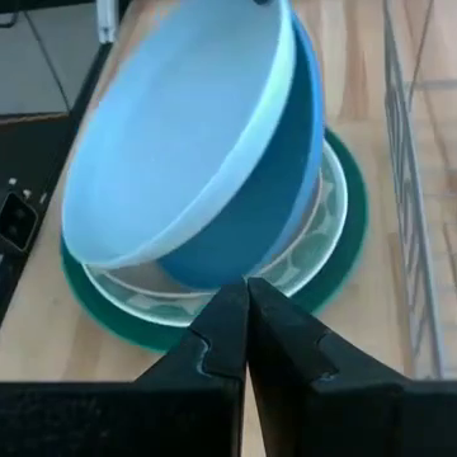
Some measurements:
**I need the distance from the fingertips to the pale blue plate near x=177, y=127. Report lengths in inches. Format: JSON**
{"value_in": 7.0}

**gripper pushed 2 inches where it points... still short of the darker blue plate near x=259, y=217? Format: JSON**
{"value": true}

